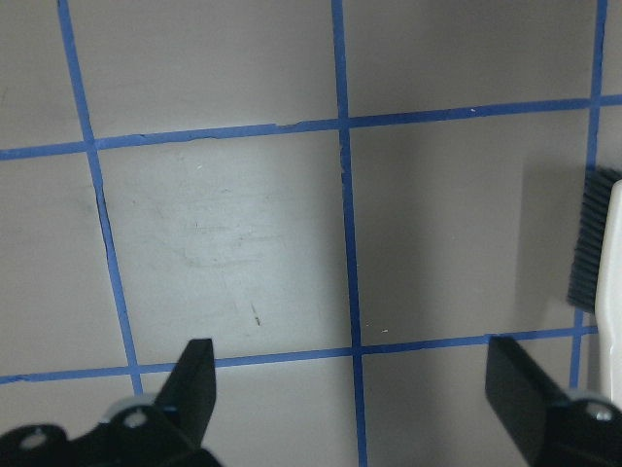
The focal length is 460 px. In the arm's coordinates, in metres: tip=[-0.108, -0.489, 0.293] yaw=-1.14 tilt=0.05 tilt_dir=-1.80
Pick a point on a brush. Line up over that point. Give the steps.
Brush: at (595, 291)
Going straight down, the gripper lands at: (324, 200)
Gap right in the image ≈ 0.281 m
Gap up in the image ≈ -0.102 m
Image right, in the arm's axes = (cos(yaw), sin(yaw)) = (cos(-1.14), sin(-1.14)) = (0.418, -0.909)
Image up, in the arm's axes = (-sin(yaw), cos(yaw)) = (0.909, 0.418)
Move = gap right * image right + gap up * image up = 0.281 * (0.418, -0.909) + (-0.102) * (0.909, 0.418) = (0.025, -0.298) m
Target = tip + move = (-0.108, -0.489) + (0.025, -0.298) = (-0.083, -0.787) m
Distance to move = sqrt(0.025^2 + (-0.298)^2) = 0.299 m
Lined up to begin with (within 0.02 m)? 0.299 >= 0.02, so no
